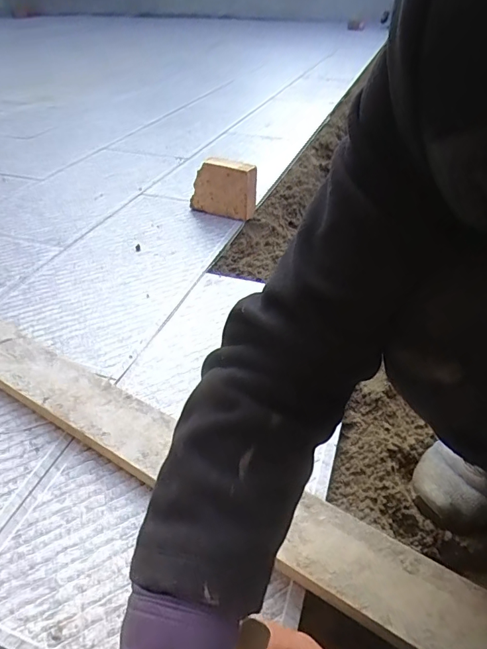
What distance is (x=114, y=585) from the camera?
1.319 ft

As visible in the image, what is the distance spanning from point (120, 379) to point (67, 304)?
222 mm

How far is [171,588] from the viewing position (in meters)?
0.231

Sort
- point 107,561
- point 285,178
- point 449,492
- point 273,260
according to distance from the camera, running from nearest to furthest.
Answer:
1. point 107,561
2. point 449,492
3. point 273,260
4. point 285,178

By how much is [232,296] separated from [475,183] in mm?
604

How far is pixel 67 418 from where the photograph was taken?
52.0cm

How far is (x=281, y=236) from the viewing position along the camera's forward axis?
40.38 inches

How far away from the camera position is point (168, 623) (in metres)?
0.223

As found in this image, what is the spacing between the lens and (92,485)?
481mm

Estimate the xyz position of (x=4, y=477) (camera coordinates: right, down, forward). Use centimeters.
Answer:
(-26.4, 16.9, 48.8)

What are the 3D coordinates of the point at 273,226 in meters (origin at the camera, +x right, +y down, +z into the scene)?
(0.072, -0.232, 1.047)

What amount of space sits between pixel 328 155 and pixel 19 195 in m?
0.974

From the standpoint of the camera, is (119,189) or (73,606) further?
(119,189)

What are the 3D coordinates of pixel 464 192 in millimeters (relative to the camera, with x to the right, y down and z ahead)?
(102, -61, 205)

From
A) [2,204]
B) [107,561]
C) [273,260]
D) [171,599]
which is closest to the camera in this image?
[171,599]

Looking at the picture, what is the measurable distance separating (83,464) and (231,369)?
0.296 m

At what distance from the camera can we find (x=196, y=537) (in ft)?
0.805

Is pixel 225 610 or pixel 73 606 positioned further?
pixel 73 606

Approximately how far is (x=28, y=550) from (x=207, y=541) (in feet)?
0.911

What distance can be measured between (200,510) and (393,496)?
0.316 meters

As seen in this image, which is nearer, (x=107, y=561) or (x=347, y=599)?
(x=347, y=599)

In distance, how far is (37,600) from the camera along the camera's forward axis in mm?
391

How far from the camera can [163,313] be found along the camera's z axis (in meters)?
0.734
